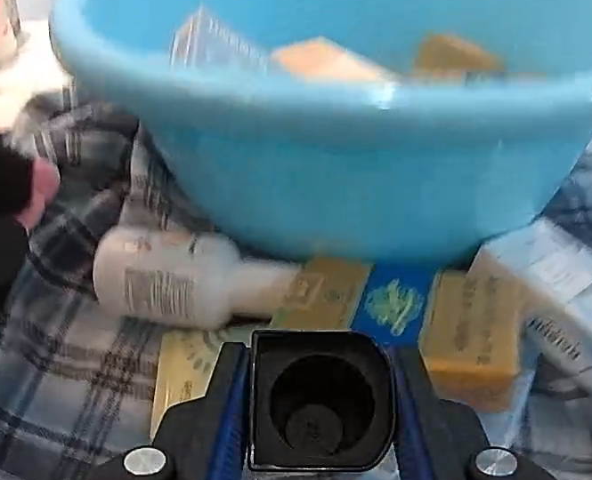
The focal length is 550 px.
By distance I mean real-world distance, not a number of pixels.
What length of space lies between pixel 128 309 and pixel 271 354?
0.128m

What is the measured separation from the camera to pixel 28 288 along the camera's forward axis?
235 millimetres

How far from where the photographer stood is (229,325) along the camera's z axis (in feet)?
0.736

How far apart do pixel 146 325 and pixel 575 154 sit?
7.89 inches

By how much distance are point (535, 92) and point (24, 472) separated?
226 mm

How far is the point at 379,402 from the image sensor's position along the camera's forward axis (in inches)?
4.23

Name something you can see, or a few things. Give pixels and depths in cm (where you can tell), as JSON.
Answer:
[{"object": "little black cup", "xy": [319, 401], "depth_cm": 11.6}, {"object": "white bottle", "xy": [176, 274], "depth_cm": 21.4}, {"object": "blue bowl", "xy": [363, 151]}]

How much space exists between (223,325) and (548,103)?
15.2 cm

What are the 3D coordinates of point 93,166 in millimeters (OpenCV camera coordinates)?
(-112, -40, 285)

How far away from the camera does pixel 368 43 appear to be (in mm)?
372

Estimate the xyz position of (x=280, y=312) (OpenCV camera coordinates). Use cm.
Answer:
(-0.5, 2.6, 19.6)

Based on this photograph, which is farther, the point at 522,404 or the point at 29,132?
the point at 29,132

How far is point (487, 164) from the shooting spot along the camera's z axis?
0.567ft

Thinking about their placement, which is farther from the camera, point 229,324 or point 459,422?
point 229,324

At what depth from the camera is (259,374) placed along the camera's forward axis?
115 mm

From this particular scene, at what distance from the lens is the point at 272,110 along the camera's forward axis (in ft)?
0.443

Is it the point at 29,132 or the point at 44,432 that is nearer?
the point at 44,432

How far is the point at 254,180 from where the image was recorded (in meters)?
0.194
